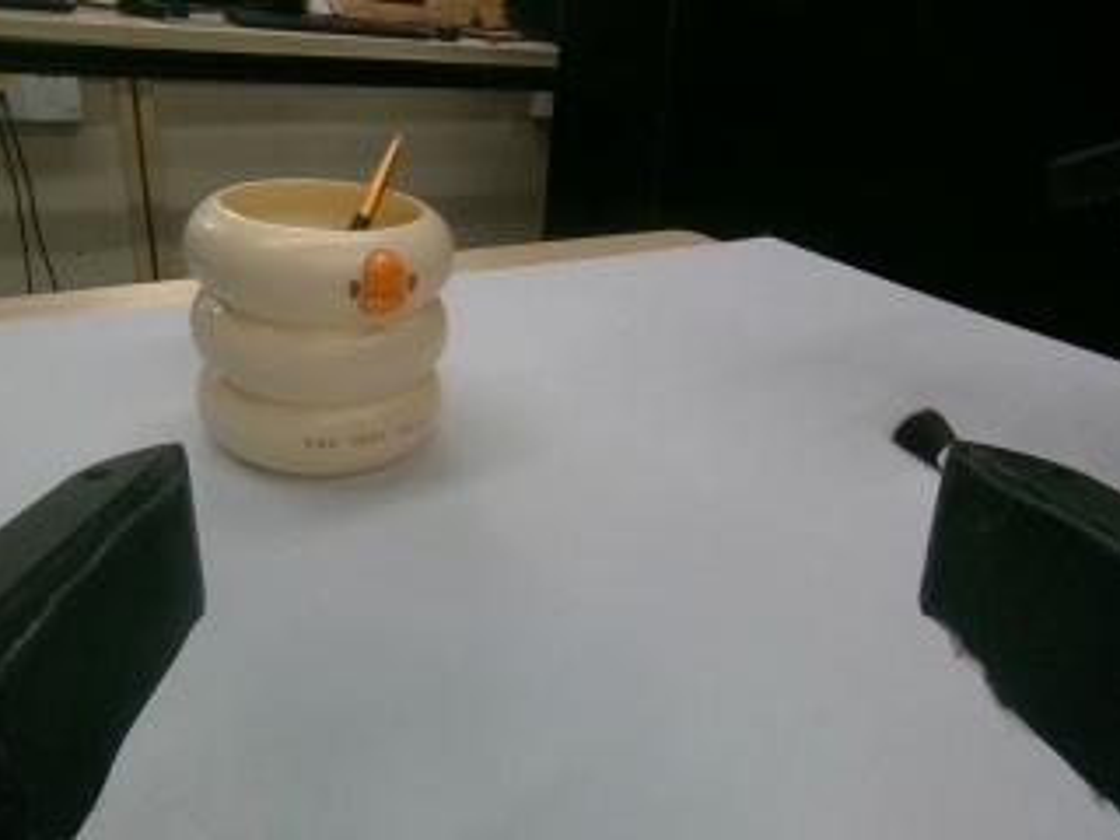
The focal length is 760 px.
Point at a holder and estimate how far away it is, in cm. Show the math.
Pixel: (316, 323)
Edge pixels: (194, 324), (441, 302)
Span in the image = sqrt((441 - 194)**2 + (324 - 302)**2) = 248 px
Actual span ~ 9.4 cm
Depth = focal length * actual span / span in the image = 760 * 9.4 / 248 = 28.8 cm
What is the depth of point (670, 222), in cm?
156.5
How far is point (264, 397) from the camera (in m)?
0.29
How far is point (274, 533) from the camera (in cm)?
27.2
